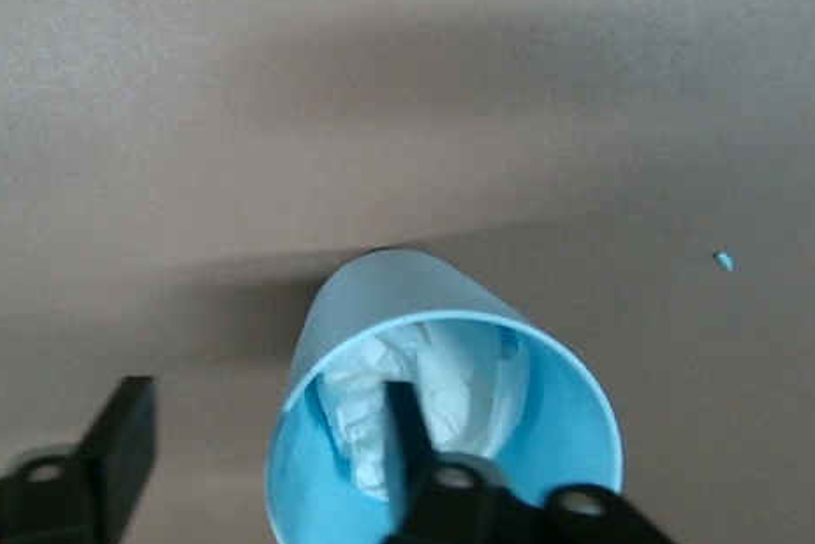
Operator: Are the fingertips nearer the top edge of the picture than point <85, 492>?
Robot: yes
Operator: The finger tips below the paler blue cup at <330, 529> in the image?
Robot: no
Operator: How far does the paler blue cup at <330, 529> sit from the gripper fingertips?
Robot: 2.8 centimetres
